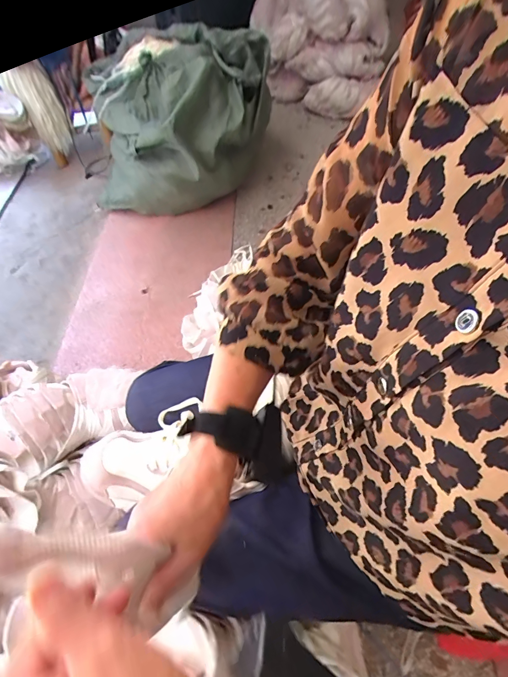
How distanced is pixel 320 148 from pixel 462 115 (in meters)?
1.73

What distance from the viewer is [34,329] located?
48.37 inches

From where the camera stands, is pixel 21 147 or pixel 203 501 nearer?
pixel 203 501

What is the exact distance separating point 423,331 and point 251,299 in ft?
0.49

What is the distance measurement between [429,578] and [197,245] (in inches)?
48.99

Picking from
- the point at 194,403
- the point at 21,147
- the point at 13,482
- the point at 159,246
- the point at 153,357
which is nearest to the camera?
the point at 194,403

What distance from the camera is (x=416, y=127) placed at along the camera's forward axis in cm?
19.9

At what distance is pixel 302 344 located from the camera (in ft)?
1.02

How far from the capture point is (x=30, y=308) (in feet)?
4.04

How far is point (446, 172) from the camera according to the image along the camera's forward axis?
0.19 meters

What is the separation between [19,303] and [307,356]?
124.3 cm

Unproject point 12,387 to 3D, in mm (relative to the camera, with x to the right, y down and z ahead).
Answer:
(-539, 110, 790)

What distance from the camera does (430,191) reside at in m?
0.20

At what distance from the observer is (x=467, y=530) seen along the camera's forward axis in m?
0.19

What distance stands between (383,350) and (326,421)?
151 mm

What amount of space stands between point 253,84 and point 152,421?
123.4cm

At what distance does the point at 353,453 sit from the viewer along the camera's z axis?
0.31 m

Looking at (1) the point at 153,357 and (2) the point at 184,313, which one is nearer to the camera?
(1) the point at 153,357

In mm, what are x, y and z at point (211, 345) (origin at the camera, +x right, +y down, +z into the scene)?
(-108, 17, 894)

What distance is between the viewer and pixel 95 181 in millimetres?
1639

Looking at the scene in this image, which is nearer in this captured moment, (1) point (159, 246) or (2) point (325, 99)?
(1) point (159, 246)

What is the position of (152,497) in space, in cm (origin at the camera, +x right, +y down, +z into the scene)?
(-8.2, 12.9, 28.6)

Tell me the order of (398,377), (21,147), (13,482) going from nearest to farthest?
(398,377) < (13,482) < (21,147)
